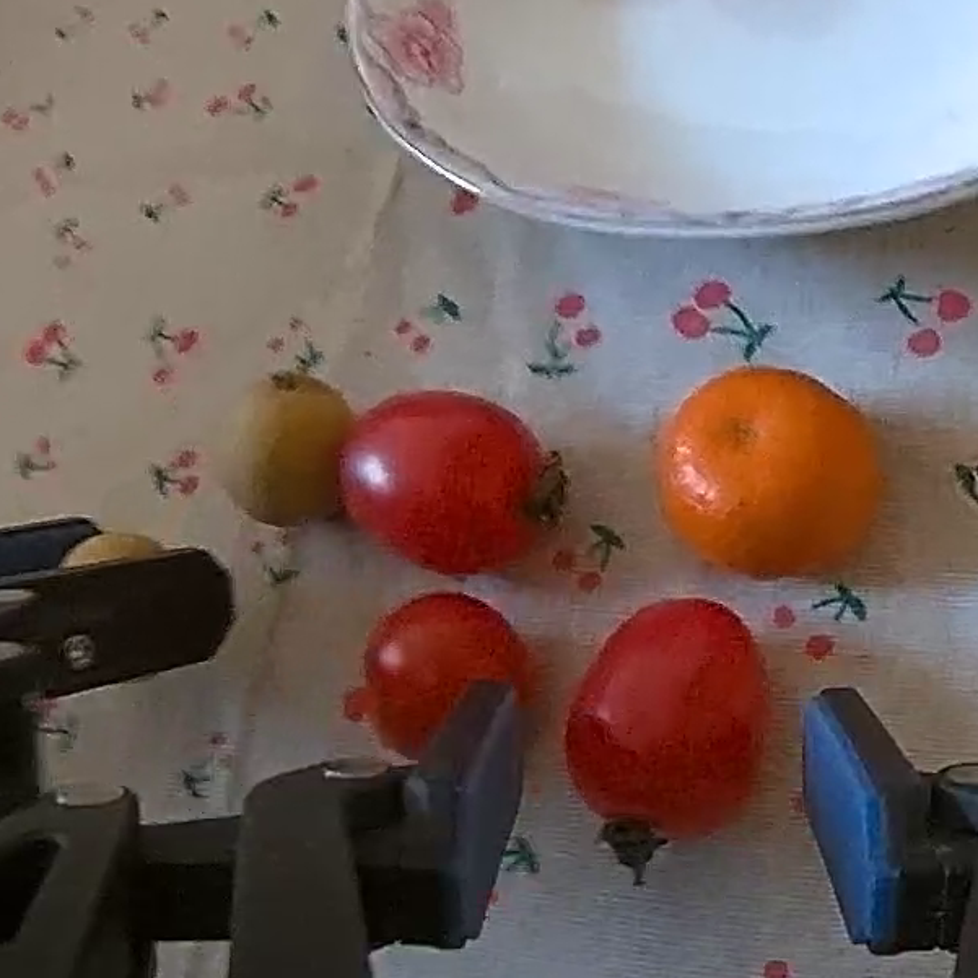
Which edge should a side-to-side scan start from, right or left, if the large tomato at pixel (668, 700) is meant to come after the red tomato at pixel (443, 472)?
left
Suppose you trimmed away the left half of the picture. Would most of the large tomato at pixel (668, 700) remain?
yes
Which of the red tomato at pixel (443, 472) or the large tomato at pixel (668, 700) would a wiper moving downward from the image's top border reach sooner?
the red tomato
